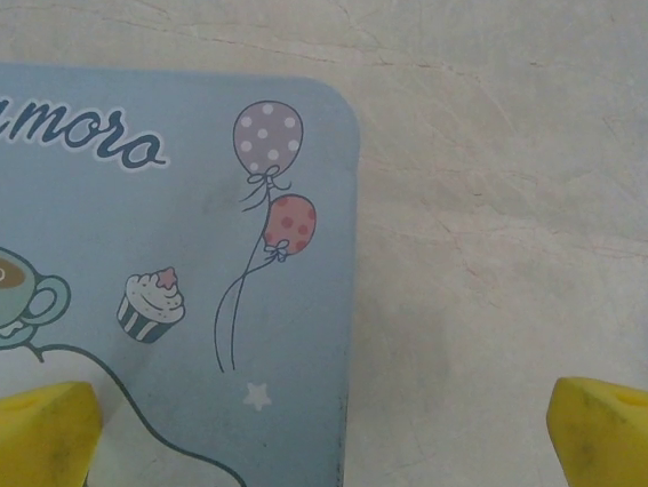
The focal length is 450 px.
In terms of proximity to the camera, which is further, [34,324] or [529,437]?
[529,437]

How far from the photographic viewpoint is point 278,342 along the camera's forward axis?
0.311 ft

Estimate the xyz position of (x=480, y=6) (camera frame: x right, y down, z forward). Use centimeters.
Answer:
(6.3, -9.6, 17.8)

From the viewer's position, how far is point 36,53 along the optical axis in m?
0.176

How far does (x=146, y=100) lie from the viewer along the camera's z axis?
0.318ft

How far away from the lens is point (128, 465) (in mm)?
94

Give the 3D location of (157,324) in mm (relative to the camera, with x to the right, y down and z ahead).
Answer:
(-35, 17, 95)

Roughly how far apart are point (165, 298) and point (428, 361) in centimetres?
10.9

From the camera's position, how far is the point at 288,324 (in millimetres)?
95

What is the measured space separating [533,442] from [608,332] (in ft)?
0.166

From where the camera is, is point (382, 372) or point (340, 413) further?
point (382, 372)

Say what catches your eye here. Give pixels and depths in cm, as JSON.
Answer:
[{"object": "light-blue mat", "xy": [189, 301], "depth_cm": 9.5}]

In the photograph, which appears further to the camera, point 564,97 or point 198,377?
point 564,97

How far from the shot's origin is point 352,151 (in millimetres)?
97

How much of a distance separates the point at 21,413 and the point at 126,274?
0.031m

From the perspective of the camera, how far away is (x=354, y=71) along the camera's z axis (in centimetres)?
17.6

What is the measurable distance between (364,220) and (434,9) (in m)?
0.090

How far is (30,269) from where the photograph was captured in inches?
3.75
